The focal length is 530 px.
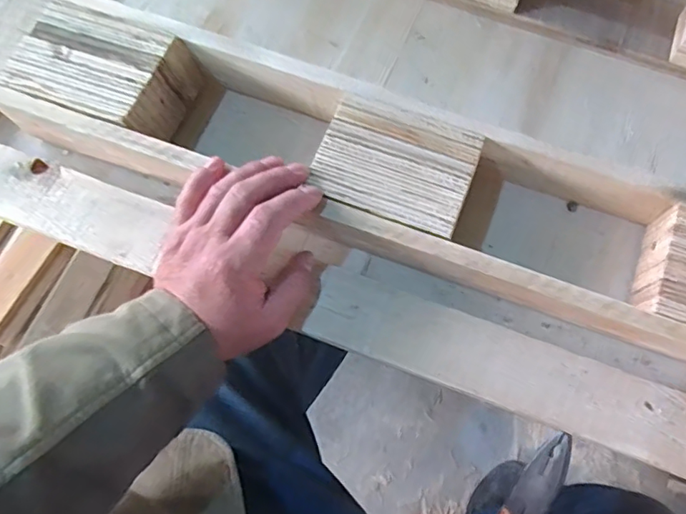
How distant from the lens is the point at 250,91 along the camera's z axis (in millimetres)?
485

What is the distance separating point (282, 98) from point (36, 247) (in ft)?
2.192

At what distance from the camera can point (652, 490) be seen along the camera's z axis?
929 millimetres

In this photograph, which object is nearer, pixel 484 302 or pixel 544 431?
pixel 484 302

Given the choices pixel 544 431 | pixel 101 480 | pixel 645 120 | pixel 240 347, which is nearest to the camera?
pixel 101 480

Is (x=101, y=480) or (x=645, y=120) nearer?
(x=101, y=480)

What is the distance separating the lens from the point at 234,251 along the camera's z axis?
377 millimetres

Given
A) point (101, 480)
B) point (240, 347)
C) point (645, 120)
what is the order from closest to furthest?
point (101, 480), point (240, 347), point (645, 120)

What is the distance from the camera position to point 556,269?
1.436 feet

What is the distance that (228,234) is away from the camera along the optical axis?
388mm

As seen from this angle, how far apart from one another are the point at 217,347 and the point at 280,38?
0.324 metres

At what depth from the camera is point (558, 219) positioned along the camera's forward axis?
453 millimetres

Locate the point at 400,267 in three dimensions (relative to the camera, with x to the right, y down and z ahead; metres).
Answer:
(0.051, 0.009, 0.455)

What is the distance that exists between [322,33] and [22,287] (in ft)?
2.339

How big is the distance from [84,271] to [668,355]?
3.014ft

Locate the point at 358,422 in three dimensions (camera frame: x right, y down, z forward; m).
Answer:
(0.034, 0.319, 1.035)

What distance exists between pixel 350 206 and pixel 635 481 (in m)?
0.893

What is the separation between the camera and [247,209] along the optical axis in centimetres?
38.8

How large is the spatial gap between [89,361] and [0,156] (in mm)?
255

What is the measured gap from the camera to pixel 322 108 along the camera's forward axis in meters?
0.489

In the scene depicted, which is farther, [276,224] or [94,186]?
[94,186]

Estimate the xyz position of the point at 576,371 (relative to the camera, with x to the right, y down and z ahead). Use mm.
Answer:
(179, 88, 387)

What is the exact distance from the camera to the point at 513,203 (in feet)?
1.518
